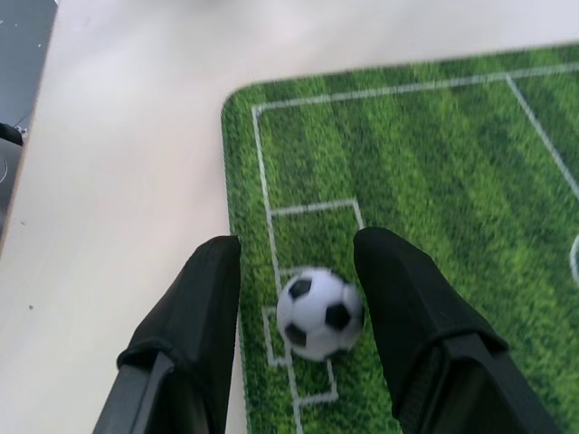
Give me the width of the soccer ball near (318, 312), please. 0.9 in or so.
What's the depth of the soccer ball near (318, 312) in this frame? Estimated at 3.5 in.
